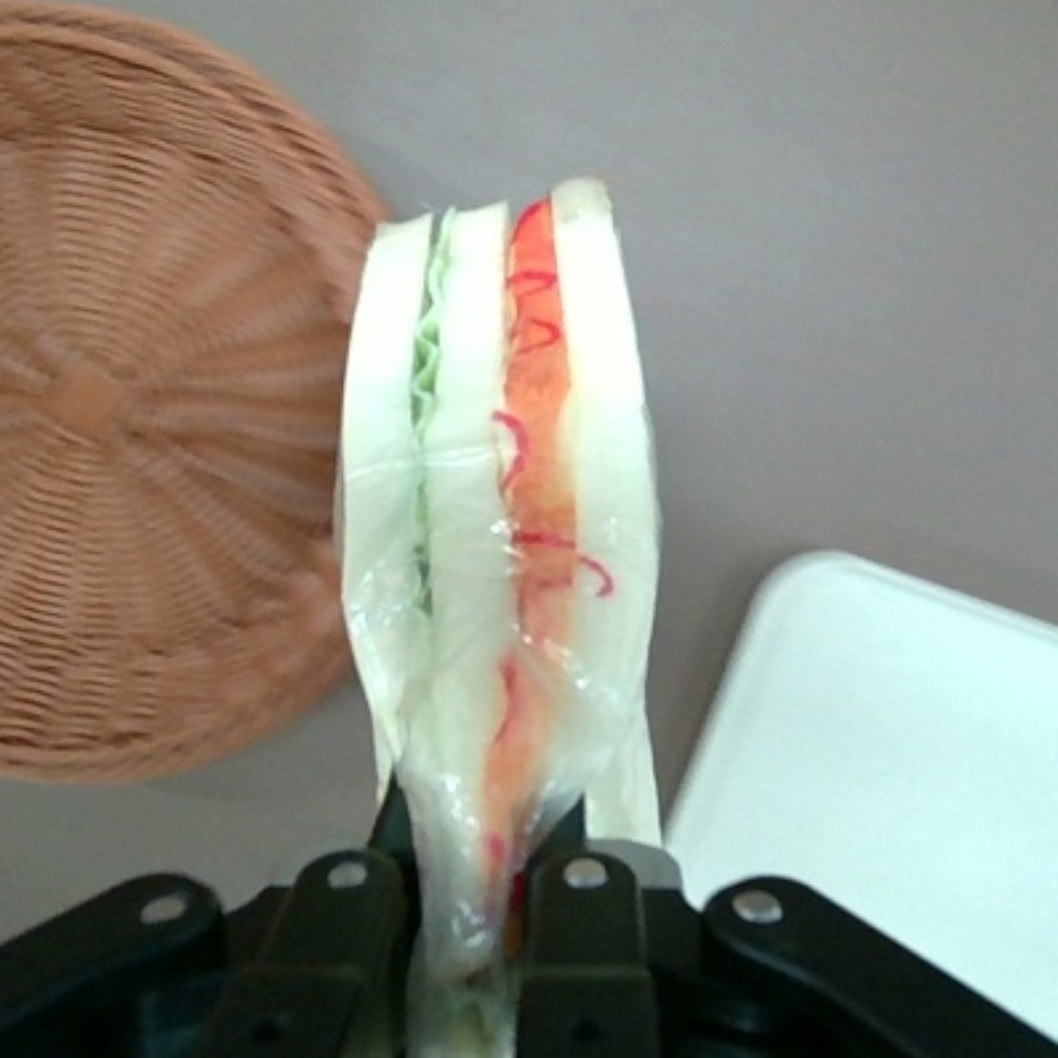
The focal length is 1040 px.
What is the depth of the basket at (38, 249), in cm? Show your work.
Physical span ≈ 29.0 cm
Opposite edges: (6, 774), (61, 5)
Span in the image = √((61 - 6)² + (774 - 5)²) = 771 px
Depth = focal length × physical span / span in the image = 1040 × 29.0 / 771 = 39.1 cm
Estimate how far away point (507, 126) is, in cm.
42.4
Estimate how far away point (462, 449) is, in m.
0.151
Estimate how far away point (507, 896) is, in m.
0.122
